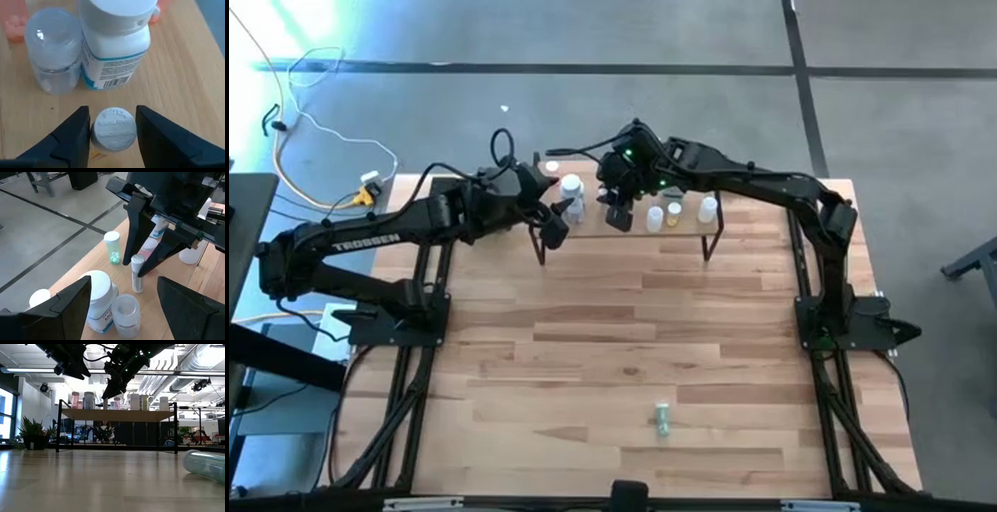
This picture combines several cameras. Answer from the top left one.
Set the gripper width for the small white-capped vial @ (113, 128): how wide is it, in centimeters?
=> 1.9 cm wide.
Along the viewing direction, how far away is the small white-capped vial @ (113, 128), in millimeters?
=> 90 mm from the camera.
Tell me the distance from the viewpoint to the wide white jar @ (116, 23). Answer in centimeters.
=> The camera is 10.6 cm from the wide white jar @ (116, 23).
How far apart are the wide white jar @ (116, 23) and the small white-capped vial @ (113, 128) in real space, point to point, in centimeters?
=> Roughly 5.0 cm in a straight line.
